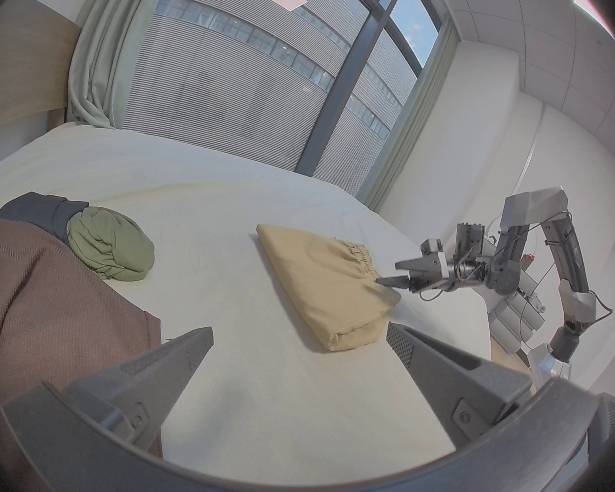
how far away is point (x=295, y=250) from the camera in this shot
Roughly 0.331 m

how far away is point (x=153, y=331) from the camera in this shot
Roughly 0.136 m

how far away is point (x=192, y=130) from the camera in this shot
Roughly 0.879 m

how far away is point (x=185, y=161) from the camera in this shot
Roughly 0.532 m

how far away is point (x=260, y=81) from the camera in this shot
Roughly 0.902 m

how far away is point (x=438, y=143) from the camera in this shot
Roughly 1.605 m

